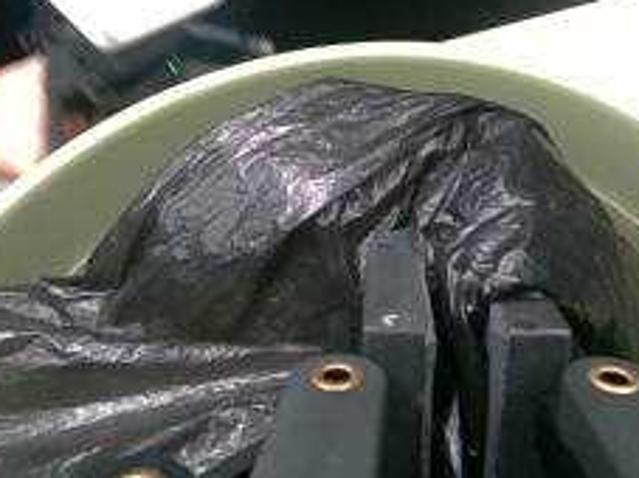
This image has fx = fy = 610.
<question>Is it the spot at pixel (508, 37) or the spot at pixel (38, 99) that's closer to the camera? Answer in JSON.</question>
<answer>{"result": "spot at pixel (38, 99)"}</answer>
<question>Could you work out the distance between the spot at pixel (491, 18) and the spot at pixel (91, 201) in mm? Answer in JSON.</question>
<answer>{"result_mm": 1218}</answer>
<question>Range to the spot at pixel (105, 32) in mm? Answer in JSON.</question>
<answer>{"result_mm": 261}</answer>
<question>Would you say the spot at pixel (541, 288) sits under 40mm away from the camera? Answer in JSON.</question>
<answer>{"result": false}</answer>
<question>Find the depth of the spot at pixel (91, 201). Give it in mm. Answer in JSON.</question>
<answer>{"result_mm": 197}</answer>
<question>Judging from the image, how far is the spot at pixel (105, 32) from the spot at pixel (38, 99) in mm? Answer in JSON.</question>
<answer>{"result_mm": 74}</answer>
